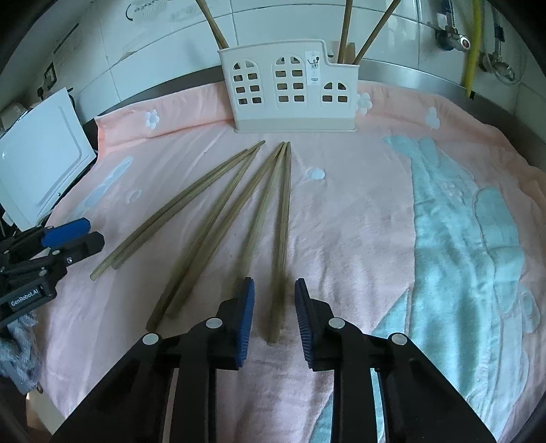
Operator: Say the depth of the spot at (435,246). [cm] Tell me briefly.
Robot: The spot at (435,246) sits about 13.5 centimeters away.
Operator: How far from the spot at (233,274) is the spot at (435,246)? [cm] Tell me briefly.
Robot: ~16.4 centimeters
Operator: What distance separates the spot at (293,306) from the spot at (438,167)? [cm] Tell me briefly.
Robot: The distance is about 26.2 centimeters.
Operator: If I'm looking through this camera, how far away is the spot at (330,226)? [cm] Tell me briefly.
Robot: The depth is 16.3 centimeters.
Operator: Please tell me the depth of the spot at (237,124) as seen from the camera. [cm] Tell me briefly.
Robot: It's 30.0 centimeters away.
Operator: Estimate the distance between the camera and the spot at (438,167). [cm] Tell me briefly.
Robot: Its depth is about 20.7 centimeters.
